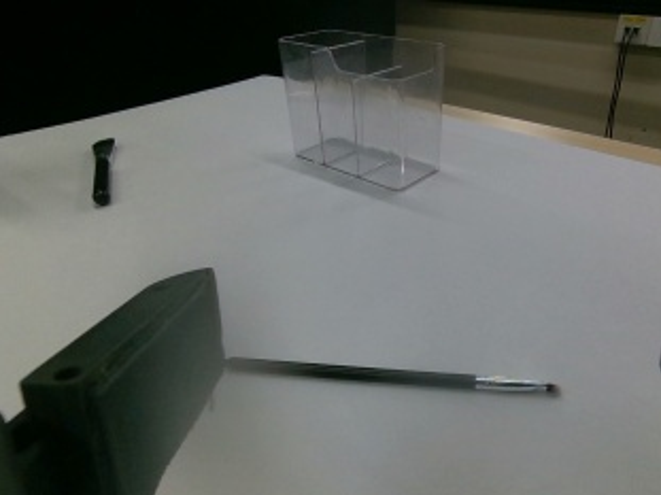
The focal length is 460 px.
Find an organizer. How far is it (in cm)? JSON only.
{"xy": [364, 79], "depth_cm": 32.7}
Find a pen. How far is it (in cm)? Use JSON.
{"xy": [460, 381], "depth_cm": 20.2}
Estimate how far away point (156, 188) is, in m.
0.375
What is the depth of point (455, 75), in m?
1.638
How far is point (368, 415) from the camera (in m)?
0.191
